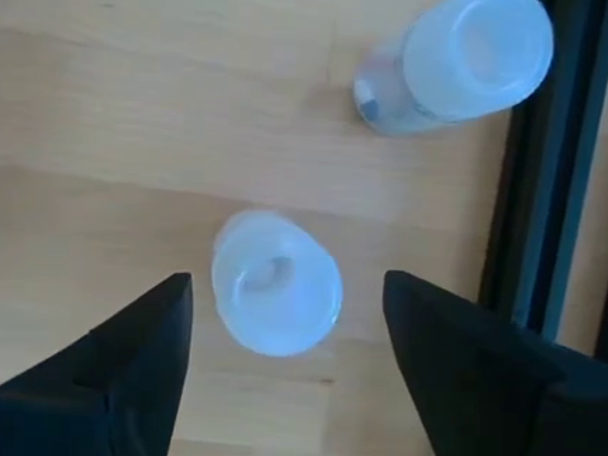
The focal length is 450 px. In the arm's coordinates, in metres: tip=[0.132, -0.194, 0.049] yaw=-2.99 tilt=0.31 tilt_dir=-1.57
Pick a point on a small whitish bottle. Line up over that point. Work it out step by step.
Small whitish bottle: at (276, 280)
Where the gripper would land: (291, 282)
Gap right in the image: about -0.004 m
Gap up in the image: about 0.001 m
Image right, in the arm's axes = (cos(yaw), sin(yaw)) = (cos(-2.99), sin(-2.99)) = (-0.989, -0.151)
Image up, in the arm's axes = (-sin(yaw), cos(yaw)) = (0.151, -0.989)
Move = gap right * image right + gap up * image up = -0.004 * (-0.989, -0.151) + 0.001 * (0.151, -0.989) = (0.004, 0.000) m
Goal = tip + move = (0.132, -0.194) + (0.004, 0.000) = (0.136, -0.194) m
Distance to move = sqrt(0.004^2 + 0.000^2) = 0.004 m
Lined up before the move (within 0.02 m)? 0.004 < 0.02, so yes
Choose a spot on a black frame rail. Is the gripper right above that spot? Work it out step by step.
Black frame rail: at (563, 147)
Where the gripper would land: (291, 282)
Gap right in the image: about 0.106 m
Gap up in the image: about 0.040 m
Image right, in the arm's axes = (cos(yaw), sin(yaw)) = (cos(-2.99), sin(-2.99)) = (-0.989, -0.151)
Image up, in the arm's axes = (-sin(yaw), cos(yaw)) = (0.151, -0.989)
Move = gap right * image right + gap up * image up = 0.106 * (-0.989, -0.151) + 0.040 * (0.151, -0.989) = (-0.099, -0.056) m
Goal = tip + move = (0.132, -0.194) + (-0.099, -0.056) = (0.033, -0.250) m
Distance to move = sqrt((-0.099)^2 + (-0.056)^2) = 0.114 m
Lined up (within 0.02 m)? 0.114 >= 0.02, so no
